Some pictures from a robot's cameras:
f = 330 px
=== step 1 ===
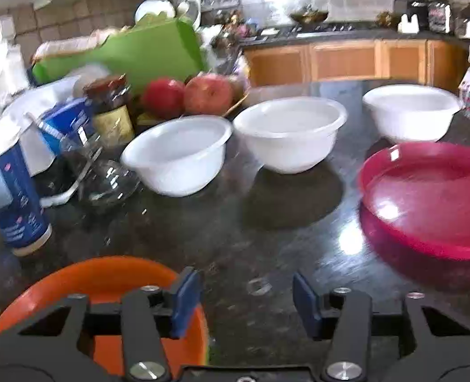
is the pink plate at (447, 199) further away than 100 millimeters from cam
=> Yes.
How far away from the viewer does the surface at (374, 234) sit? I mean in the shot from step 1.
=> ~271 millimeters.
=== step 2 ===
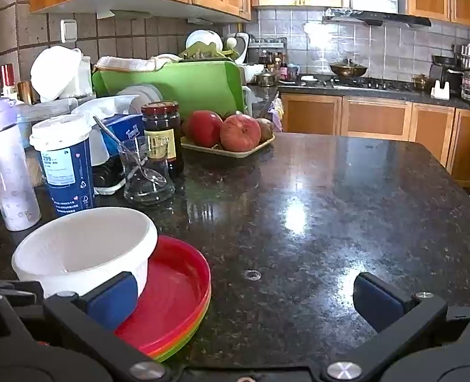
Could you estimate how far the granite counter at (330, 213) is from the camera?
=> ~457 millimeters.
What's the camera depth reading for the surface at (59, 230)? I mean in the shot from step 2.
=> ~288 millimeters.
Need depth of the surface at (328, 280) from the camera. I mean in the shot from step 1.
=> ~240 millimeters.
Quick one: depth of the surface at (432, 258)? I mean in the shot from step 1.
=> ~231 millimeters.
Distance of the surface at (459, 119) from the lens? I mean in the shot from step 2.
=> ~2310 millimeters.
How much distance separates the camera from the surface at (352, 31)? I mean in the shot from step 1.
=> ~2281 millimeters.
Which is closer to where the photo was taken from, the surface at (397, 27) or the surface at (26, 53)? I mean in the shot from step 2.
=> The surface at (26, 53).
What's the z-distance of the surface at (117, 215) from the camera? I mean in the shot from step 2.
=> ~300 millimeters.
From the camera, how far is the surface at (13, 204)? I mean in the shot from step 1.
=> ~297 millimeters.
